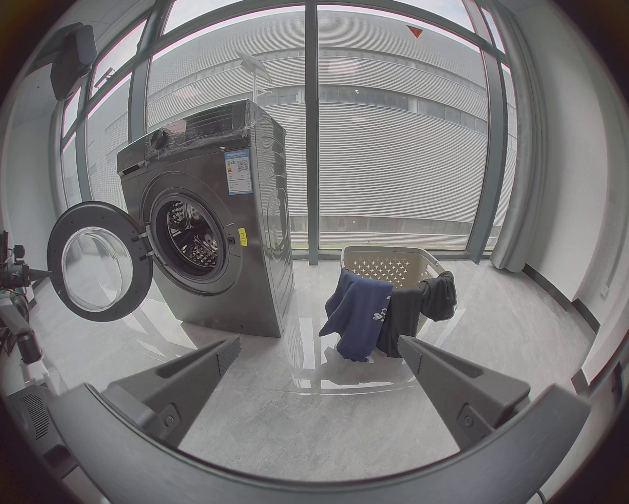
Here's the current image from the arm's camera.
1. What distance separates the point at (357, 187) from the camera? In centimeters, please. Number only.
114.1
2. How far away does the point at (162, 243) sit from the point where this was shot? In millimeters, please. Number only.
518
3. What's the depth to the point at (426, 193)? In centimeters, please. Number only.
112.7
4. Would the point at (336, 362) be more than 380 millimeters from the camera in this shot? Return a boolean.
True
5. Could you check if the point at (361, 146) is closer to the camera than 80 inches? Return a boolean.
True
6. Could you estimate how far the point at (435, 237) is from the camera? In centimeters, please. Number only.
128.9
